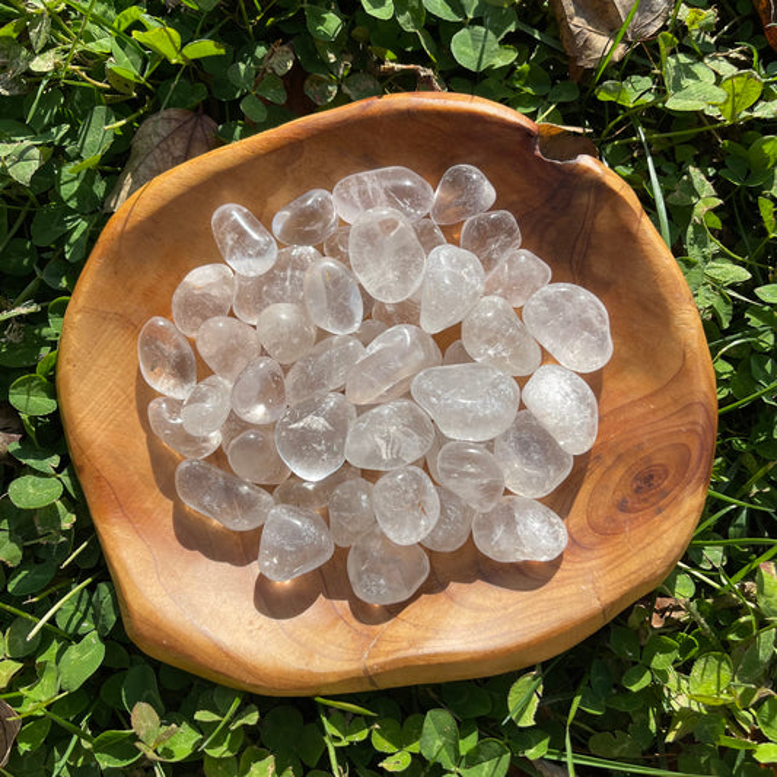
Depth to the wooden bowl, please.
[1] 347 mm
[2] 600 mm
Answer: 1
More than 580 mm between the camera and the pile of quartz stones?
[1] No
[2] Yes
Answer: 1
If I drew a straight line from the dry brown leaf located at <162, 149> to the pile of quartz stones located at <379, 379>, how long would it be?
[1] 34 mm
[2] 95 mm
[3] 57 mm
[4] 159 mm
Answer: 2
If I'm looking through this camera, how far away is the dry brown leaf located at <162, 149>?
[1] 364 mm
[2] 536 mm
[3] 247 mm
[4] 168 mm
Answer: 1
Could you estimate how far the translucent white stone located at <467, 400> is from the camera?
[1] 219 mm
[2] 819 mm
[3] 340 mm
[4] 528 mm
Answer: 3
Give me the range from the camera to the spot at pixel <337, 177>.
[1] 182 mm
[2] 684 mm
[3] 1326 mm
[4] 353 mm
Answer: 4
